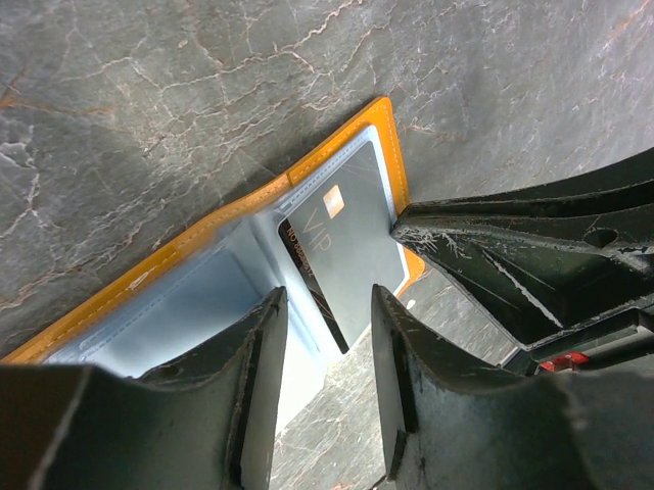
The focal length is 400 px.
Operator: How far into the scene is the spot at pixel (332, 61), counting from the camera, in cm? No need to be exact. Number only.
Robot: 14
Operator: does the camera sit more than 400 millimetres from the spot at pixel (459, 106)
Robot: No
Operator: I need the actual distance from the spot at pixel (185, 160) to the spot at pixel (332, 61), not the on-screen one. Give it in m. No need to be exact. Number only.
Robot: 0.06
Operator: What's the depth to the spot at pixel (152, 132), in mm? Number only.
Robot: 112
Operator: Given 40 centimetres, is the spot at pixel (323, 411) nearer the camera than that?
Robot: Yes
